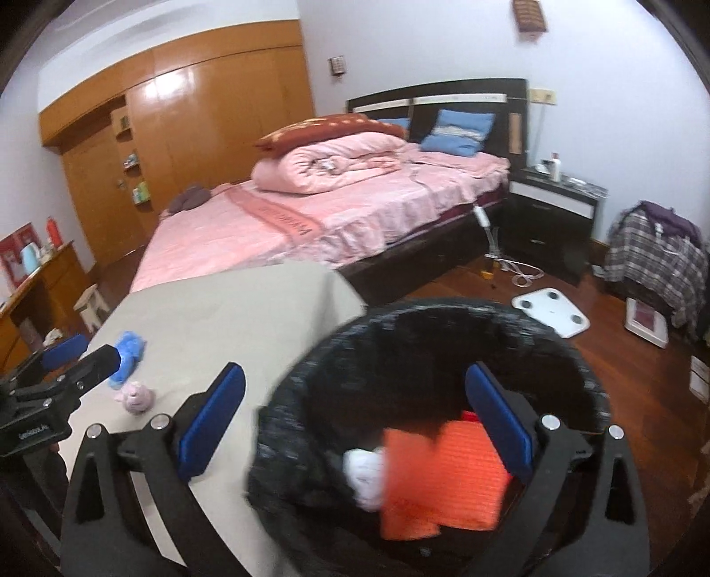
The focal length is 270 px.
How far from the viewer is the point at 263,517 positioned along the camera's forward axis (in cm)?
14.5

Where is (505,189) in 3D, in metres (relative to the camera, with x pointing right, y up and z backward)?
(0.862, 0.591, -1.325)

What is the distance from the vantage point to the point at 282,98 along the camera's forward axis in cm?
268.5

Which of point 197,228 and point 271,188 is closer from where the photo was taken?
point 197,228

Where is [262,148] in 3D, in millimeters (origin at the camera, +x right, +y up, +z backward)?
(-482, 735, -1196)

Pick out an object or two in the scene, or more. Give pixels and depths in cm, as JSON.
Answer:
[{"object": "pink bed", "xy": [355, 209], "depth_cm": 95.0}, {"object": "beige cloth", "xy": [213, 320], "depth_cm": 40.3}, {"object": "white scale", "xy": [550, 311], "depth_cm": 93.0}, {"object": "black bag", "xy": [524, 324], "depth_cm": 26.8}, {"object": "white wad", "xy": [364, 475], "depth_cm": 24.5}, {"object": "small pink wad", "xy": [138, 397], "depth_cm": 24.6}]

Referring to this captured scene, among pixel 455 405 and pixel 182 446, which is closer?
pixel 182 446

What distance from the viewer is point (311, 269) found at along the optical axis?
19.51 inches

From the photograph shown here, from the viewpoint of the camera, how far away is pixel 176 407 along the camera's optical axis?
264mm

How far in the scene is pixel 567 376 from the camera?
217 mm

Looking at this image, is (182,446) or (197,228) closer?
(182,446)

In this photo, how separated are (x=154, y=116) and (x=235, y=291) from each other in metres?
3.198

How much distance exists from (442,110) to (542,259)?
1.194 m

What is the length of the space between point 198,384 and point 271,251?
573 mm

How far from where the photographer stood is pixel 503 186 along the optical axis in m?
1.326

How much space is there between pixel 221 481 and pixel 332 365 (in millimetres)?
174

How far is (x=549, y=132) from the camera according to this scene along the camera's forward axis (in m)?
1.053

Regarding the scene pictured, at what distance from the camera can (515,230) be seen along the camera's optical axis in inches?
48.51
